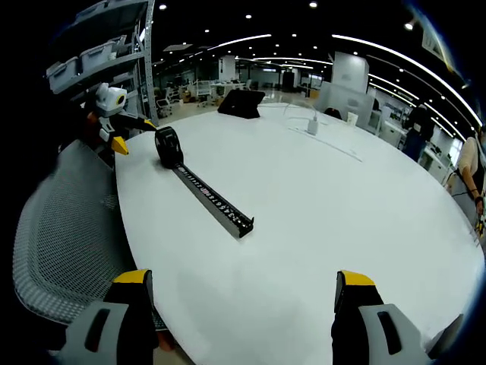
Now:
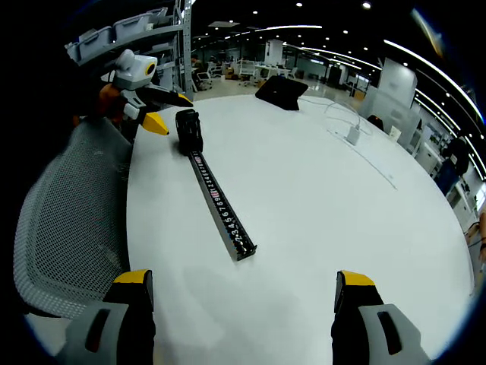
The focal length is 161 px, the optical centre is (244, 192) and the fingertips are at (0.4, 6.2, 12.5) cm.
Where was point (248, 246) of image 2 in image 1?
[246, 222]
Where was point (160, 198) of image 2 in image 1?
[153, 208]
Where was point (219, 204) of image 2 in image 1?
[211, 198]
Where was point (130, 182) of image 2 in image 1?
[121, 198]
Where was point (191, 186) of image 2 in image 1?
[180, 193]
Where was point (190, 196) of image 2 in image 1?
[181, 201]
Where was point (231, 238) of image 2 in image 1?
[229, 219]
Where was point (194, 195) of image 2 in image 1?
[184, 200]
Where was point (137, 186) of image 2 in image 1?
[129, 200]
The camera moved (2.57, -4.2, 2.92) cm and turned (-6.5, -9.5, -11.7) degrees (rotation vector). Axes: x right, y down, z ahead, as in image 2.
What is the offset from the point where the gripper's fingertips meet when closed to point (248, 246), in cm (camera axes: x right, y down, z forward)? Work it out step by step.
In image 1: (246, 222)
Lens distortion: small
Corrected for the turn = (246, 222) rotated by (6.5, 9.5, 11.7) degrees = (268, 206)
Shift in y = 206 - 246 = -40 px
Pixels from centre = 206 - 192 = 14 px
Depth = (focal length * move down - pixels from centre * move ahead) / shift = (161 * (-4.2) - 14 * 2.92) / (-40) = (-676.2 - 40.88) / (-40) = -717.08 / (-40) = 17.9 cm
Right of the camera ~ 0.5 cm
Down from the camera ~ 6.2 cm
From the fingertips = (right, down, depth) - fingertips = (0.5, 6.2, 17.9) - (0.4, 6.2, 12.5) = (0.1, 0.0, 5.4) cm
Would closing now pinch that exact spot? no
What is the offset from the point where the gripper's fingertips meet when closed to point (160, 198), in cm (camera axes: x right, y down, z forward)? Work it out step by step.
In image 1: (153, 208)
Lens distortion: noticeable, but triangulation still works here
Corrected for the turn = (153, 208) rotated by (6.5, 9.5, 11.7) degrees = (186, 174)
Shift in x = 186 - 160 = 26 px
Pixels from centre = 186 - 244 = -58 px
Depth = (focal length * move right - pixels from centre * move ahead) / shift = (161 * 2.57 - (-58) * 2.92) / 26 = (413.77 - (-169.36)) / 26 = 583.13 / 26 = 22.4 cm
Right of the camera ~ -12.8 cm
Down from the camera ~ 0.9 cm
From the fingertips = (right, down, depth) - fingertips = (-12.8, 0.9, 22.4) - (0.4, 6.2, 12.5) = (-13.2, -5.3, 9.9) cm
Would closing now pinch that exact spot? no
